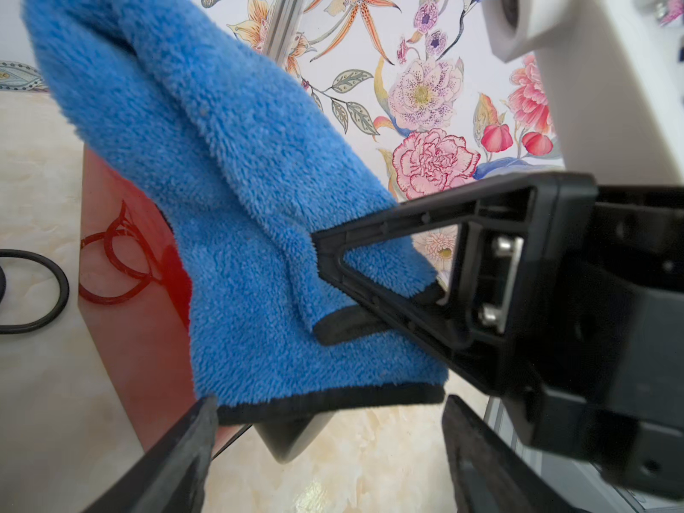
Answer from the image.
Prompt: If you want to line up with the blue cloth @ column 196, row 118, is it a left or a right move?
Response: left

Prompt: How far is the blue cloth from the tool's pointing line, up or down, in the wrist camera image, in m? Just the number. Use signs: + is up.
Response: 0.082

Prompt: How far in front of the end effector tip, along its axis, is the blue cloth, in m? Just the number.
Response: 0.034

